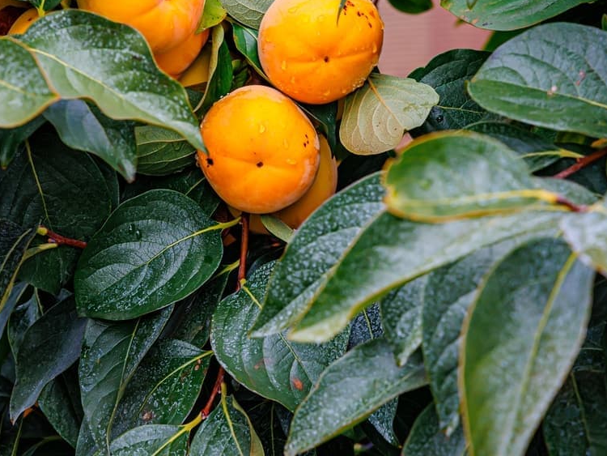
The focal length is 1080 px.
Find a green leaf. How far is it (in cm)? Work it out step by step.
Position in the image: (407, 261)
Opposite edges: (290, 334), (558, 212)
Size in pixels = √((558 - 290)² + (334 - 212)²) = 294 px
Actual size ≈ 12.6 cm
Distance = focal length × actual size / size in pixels = 1080 × 12.6 / 294 = 46.3 cm
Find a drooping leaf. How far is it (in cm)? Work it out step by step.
Position in the image: (146, 256)
Opposite edges: (78, 300), (208, 217)
Size in pixels = √((208 - 78)² + (300 - 217)²) = 154 px
Actual size ≈ 9.8 cm
Distance = focal length × actual size / size in pixels = 1080 × 9.8 / 154 = 68.7 cm
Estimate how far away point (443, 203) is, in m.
0.455
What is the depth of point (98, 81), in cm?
54.0
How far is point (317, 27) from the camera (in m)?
0.669
